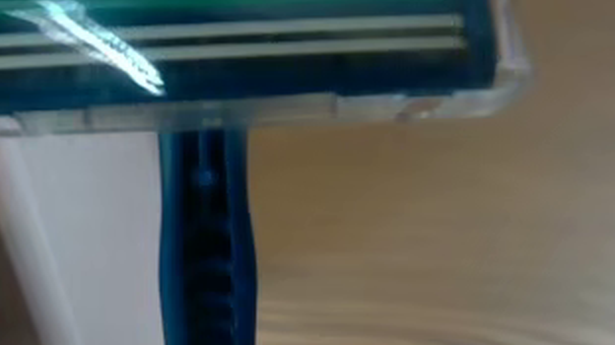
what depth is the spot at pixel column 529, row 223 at roughly 23.4 centimeters
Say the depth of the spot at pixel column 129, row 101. roughly 6.0 centimeters
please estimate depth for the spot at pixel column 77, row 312 roughly 20.3 centimeters
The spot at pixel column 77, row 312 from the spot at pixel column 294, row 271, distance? roughly 9.5 centimeters
